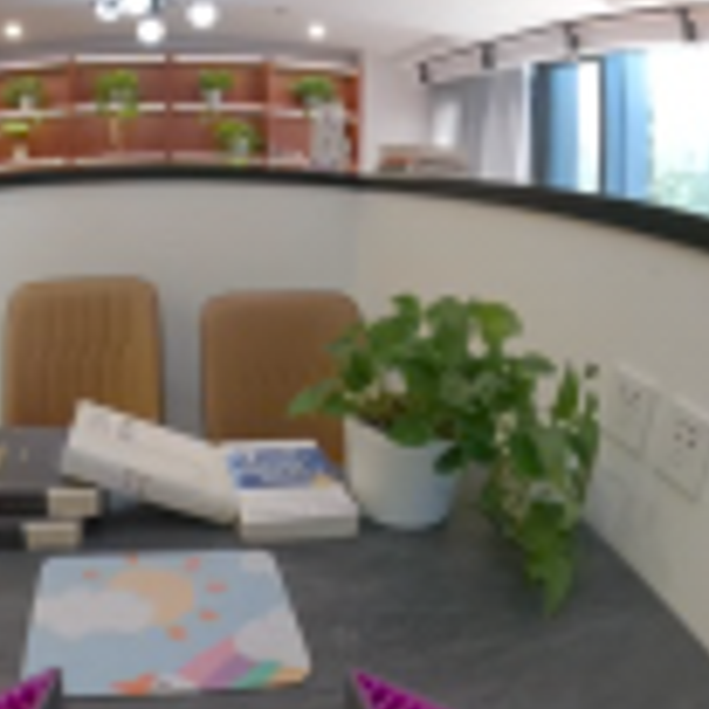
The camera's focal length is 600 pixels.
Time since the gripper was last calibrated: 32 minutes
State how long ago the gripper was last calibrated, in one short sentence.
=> The gripper was last calibrated 32 minutes ago.
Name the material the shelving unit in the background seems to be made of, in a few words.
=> Reddish-brown wood
Is point (147, 51) at a shallower depth than the pale patterned mat at (168, 622)?
=> No.
So how far away from us is point (471, 292) in this picture (m)? A rough figure will do.
=> 1.2 meters.
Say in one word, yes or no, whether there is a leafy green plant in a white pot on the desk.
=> Yes
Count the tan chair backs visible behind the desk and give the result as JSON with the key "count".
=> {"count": 2}
